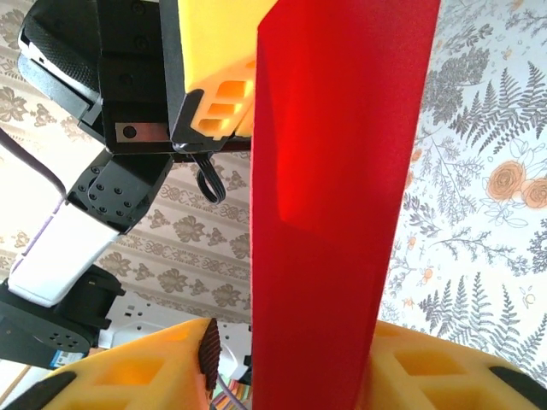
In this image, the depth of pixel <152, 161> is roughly 25.9cm.
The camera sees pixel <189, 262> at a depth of 78.4cm.
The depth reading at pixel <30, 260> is 32.9cm.
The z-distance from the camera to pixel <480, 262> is 31.9cm.
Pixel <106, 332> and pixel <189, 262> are 38.1cm apart.
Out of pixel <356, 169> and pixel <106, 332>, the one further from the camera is pixel <106, 332>.
